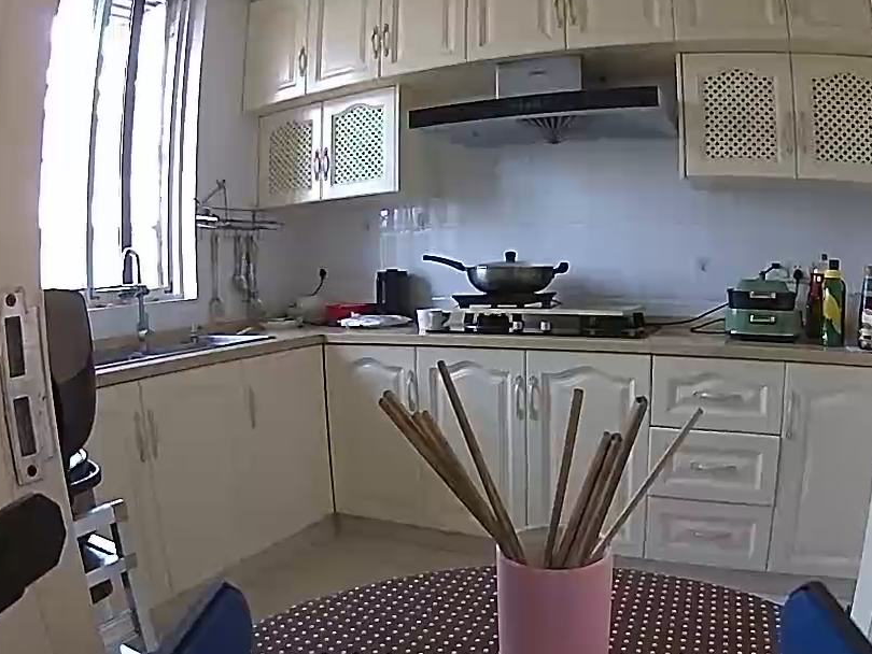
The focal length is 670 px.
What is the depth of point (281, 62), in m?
2.349
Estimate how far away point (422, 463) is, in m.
2.255
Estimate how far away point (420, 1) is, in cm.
207.7
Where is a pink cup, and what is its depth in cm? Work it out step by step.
Pixel: (557, 617)
Edge pixels: (497, 615), (610, 615)
Apparent size = 610 - 497 = 113 px
Physical size: about 7.5 cm
Depth = focal length * physical size / apparent size = 670 * 7.5 / 113 = 44.5 cm
